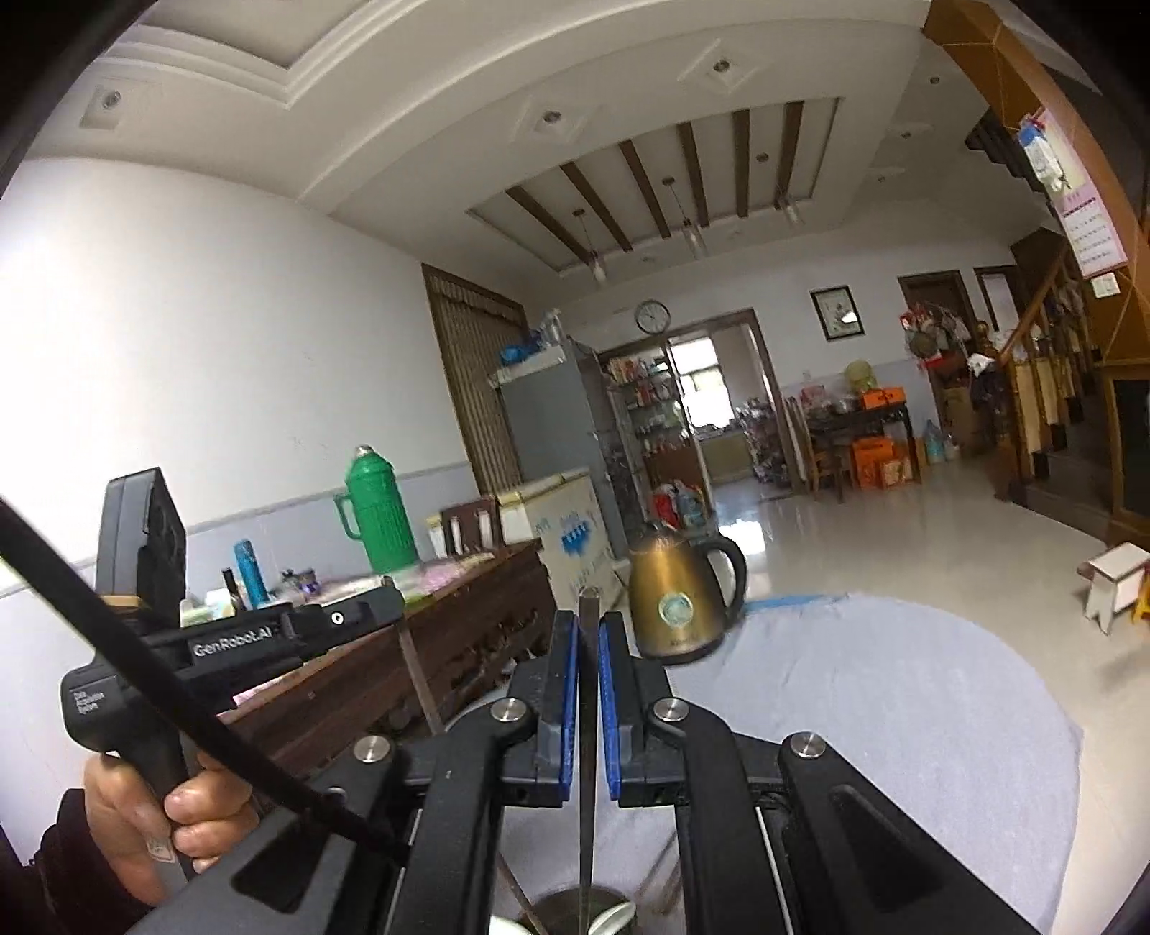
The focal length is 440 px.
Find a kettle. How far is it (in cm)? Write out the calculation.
Pixel: (681, 618)
Edge pixels: (682, 661), (691, 541)
Size in the image = sqrt((691 - 682)^2 + (661 - 541)^2) = 120 px
True size ≈ 19.7 cm
Distance from the camera = focal length * true size / size in the image = 440 * 19.7 / 120 = 72.2 cm
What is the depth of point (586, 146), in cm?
186.3
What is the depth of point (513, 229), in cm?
275.6
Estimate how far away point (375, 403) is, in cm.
196.8
